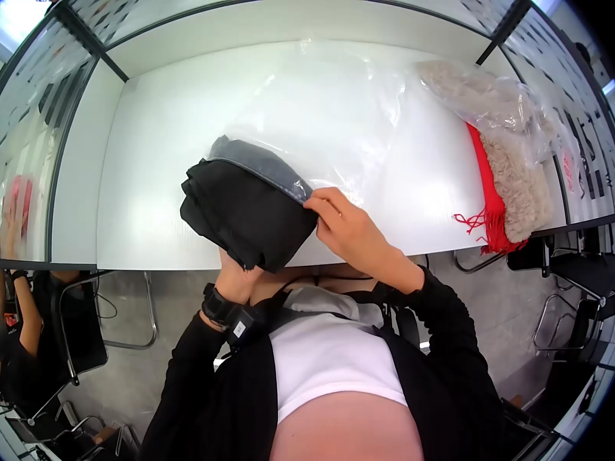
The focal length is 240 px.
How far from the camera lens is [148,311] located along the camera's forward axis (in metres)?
0.943

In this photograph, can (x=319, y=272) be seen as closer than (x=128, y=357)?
Yes

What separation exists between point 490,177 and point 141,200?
687mm

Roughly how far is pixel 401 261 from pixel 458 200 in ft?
0.709

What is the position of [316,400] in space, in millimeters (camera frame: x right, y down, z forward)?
(12, 153, 174)

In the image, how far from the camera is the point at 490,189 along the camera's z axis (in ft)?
1.203

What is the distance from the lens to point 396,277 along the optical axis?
11.14 inches

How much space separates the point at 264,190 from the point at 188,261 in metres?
0.183

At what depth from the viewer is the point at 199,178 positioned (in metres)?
0.286

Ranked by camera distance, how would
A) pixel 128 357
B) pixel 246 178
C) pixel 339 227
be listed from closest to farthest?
pixel 339 227, pixel 246 178, pixel 128 357

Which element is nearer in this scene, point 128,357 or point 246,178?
point 246,178

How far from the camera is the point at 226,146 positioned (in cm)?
33.6

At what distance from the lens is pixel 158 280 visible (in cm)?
97.4

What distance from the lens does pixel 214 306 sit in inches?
11.61

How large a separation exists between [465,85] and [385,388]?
557mm

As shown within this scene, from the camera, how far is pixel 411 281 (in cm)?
29.0

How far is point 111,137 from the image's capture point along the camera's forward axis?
0.373 meters

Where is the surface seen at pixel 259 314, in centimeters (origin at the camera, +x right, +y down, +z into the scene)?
(-6.4, 11.5, 30.2)

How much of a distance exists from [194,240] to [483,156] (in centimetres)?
57.7

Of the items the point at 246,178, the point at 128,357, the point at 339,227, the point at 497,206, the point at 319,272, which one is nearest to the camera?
the point at 339,227

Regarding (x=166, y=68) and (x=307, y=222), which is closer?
(x=307, y=222)

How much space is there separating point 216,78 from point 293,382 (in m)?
0.537

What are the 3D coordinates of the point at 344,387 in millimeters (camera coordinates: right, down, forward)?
(38, 145, 183)
